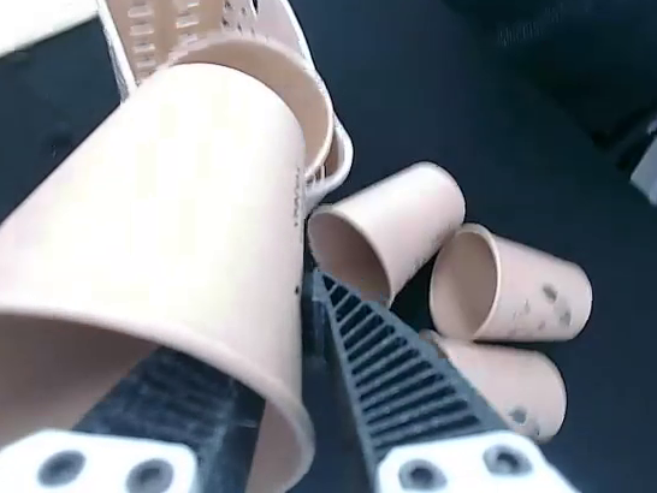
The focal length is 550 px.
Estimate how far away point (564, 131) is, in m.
0.453
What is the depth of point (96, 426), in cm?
8.5
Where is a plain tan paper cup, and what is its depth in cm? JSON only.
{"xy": [498, 289], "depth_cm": 32.2}
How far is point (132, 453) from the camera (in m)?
0.075
